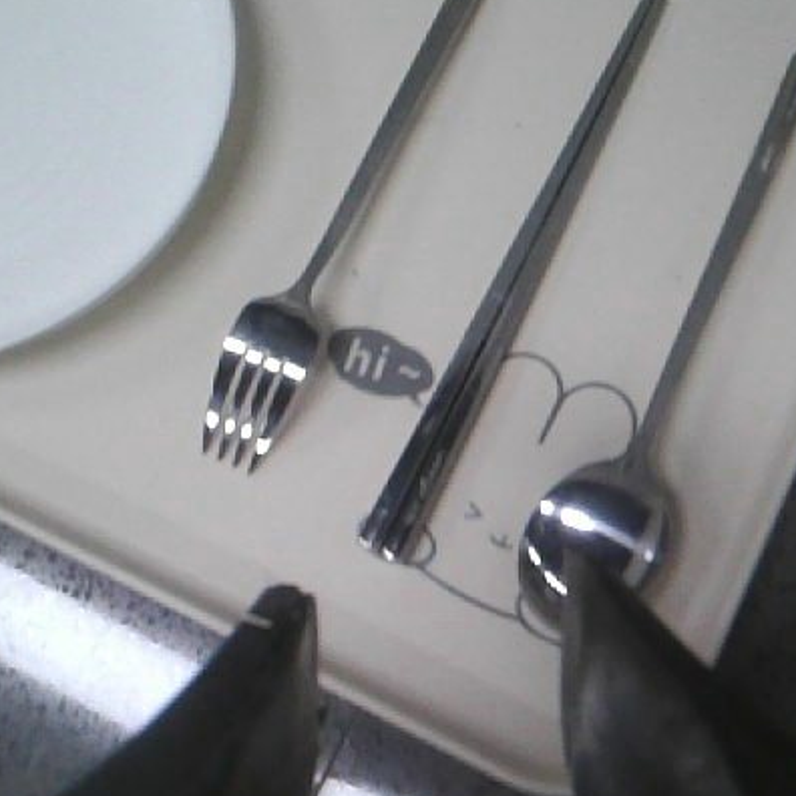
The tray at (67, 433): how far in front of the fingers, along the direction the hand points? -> 15.7 cm
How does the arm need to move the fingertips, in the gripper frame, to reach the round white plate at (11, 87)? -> left 13.1 cm, then up 4.8 cm, then forward 21.6 cm
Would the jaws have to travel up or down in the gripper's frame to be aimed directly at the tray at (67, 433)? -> down
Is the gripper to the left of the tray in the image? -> no
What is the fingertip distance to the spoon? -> 14.6 cm
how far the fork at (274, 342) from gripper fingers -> 16.3 cm
